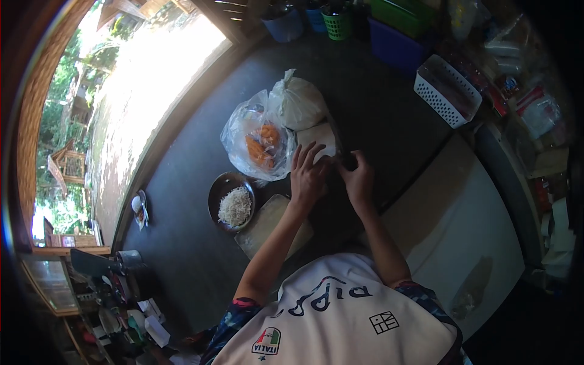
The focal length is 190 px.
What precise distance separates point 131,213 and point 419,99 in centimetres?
145.3

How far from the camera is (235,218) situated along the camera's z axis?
21.33 inches

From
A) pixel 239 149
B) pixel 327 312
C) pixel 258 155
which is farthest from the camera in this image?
pixel 258 155

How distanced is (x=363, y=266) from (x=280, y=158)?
36.8 centimetres

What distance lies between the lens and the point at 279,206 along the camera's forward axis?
521 mm

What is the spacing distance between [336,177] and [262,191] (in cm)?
22.1

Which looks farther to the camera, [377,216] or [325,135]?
[325,135]

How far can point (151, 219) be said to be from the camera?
0.743 metres

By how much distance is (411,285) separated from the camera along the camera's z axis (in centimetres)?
32.4

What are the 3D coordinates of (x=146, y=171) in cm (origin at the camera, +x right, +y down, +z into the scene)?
(-76.4, -8.0, 73.7)

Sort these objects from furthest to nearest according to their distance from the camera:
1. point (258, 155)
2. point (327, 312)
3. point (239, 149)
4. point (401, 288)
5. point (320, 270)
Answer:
1. point (258, 155)
2. point (239, 149)
3. point (320, 270)
4. point (401, 288)
5. point (327, 312)

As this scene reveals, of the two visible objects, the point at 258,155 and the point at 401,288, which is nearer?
the point at 401,288

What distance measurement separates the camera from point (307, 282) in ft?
1.258

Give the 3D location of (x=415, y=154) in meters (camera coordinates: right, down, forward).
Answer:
(0.326, -0.090, 0.423)

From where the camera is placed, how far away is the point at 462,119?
329 millimetres

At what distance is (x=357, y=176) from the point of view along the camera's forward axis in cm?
40.8

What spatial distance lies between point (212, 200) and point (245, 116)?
11.66 inches

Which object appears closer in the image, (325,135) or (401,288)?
(401,288)

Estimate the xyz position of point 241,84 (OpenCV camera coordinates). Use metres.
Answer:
(-0.212, -0.409, 0.639)

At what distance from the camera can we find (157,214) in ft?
2.373

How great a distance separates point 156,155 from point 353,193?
2.964 ft

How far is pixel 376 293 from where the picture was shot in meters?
0.288

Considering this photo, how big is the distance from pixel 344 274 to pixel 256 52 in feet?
2.863
